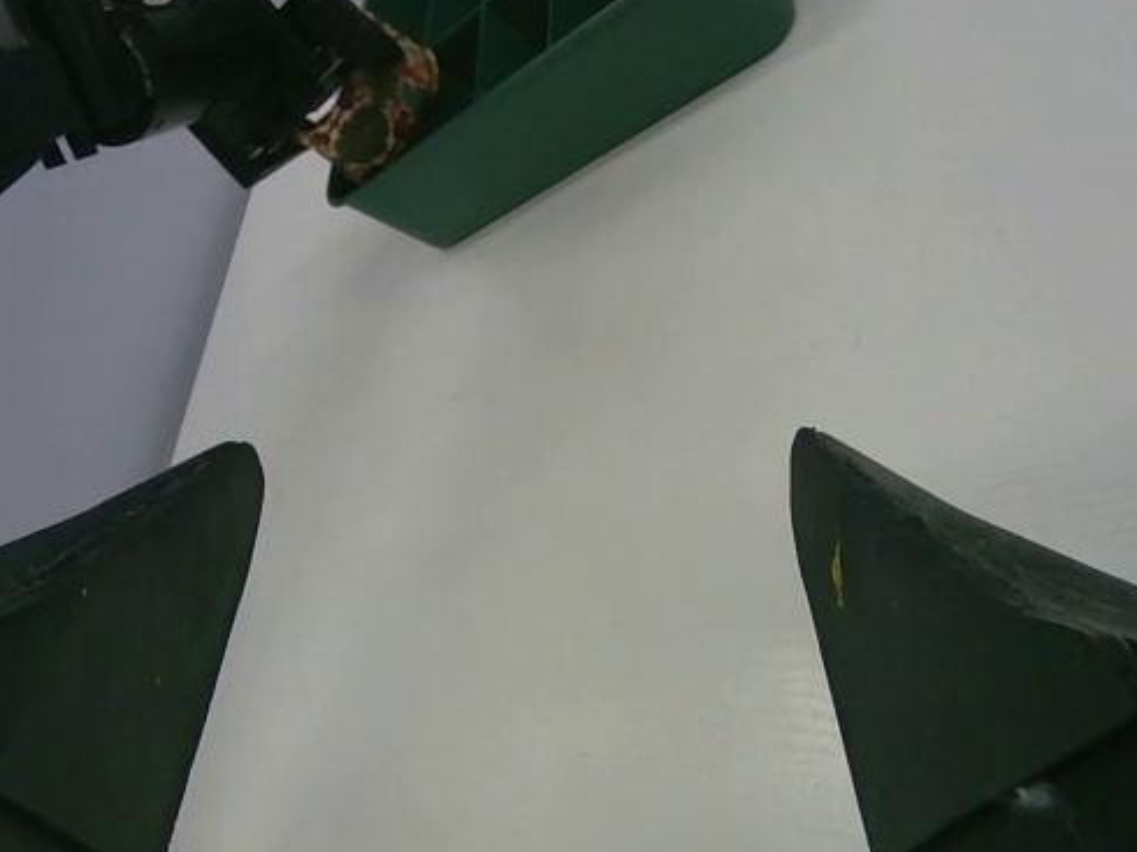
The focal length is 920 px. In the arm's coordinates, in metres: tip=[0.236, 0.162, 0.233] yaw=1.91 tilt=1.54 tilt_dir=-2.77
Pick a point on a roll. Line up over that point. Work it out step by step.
Roll: at (372, 124)
Going straight down, the gripper lands at: (1047, 713)
Error right in the image ≈ -0.225 m
Error up in the image ≈ 0.350 m
Image right, in the arm's axes = (cos(yaw), sin(yaw)) = (cos(1.91), sin(1.91)) = (-0.333, 0.943)
Image up, in the arm's axes = (-sin(yaw), cos(yaw)) = (-0.943, -0.333)
Move = error right × image right + error up × image up = -0.225 × (-0.333, 0.943) + 0.350 × (-0.943, -0.333) = (-0.255, -0.329) m
Goal = tip + move = (0.236, 0.162) + (-0.255, -0.329) = (-0.019, -0.167) m
Distance to move = √((-0.255)² + (-0.329)²) = 0.416 m
Already lined up (within 0.02 m)? 0.416 ≥ 0.02, so no
